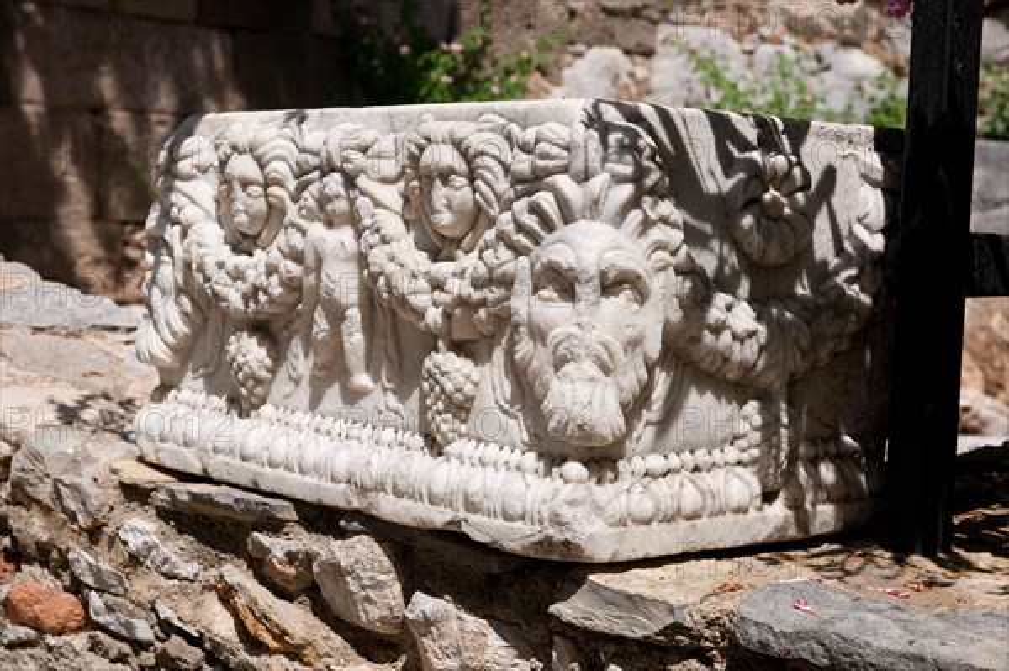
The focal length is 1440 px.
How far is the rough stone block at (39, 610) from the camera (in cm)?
428.5
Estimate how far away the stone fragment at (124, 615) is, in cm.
408.6
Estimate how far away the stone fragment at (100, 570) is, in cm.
416.0
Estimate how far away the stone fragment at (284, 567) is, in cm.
360.0
